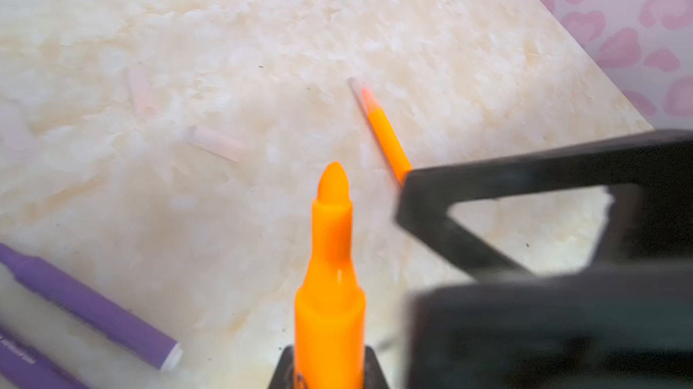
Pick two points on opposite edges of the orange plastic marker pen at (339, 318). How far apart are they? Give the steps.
Actual size ≈ 1.4 cm
Endpoints: (295, 318), (364, 319)
Apparent size = sqrt((364 - 295)^2 + (319 - 318)^2) = 69 px
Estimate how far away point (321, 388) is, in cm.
6.7
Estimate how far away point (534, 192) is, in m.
0.092
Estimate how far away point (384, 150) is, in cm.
30.9
